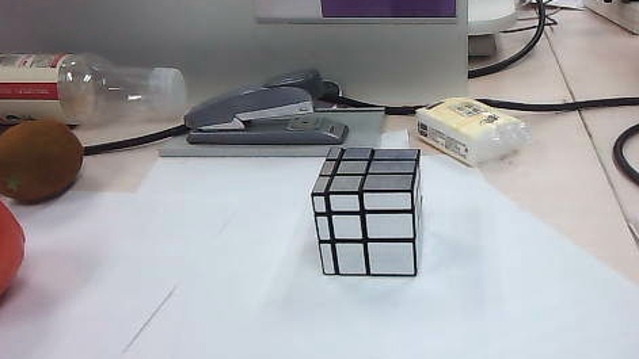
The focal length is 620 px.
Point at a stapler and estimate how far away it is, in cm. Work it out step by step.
Position in the image: (253, 114)
Edges: (185, 115), (316, 115)
Size in the image = 316 - 185 = 131 px
True size ≈ 10.9 cm
Distance from the camera = focal length · true size / size in the image = 620 · 10.9 / 131 = 51.6 cm
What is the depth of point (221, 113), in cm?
51.7
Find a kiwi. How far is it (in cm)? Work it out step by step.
Position in the image: (35, 159)
Edges: (34, 121), (34, 201)
Size in the image = 201 - 121 = 80 px
True size ≈ 5.9 cm
Distance from the camera = focal length · true size / size in the image = 620 · 5.9 / 80 = 45.7 cm
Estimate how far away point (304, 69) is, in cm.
52.1
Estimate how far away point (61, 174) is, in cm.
45.5
